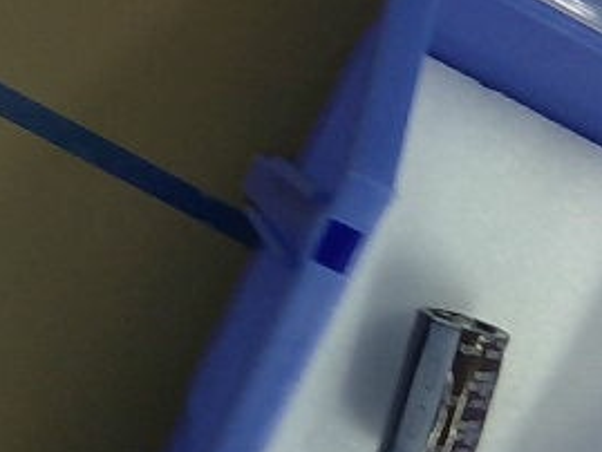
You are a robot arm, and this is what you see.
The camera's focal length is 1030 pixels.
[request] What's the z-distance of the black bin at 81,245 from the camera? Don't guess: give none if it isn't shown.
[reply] none
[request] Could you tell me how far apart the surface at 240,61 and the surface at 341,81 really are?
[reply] 33 millimetres
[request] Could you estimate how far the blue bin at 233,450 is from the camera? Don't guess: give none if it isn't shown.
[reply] 245 millimetres
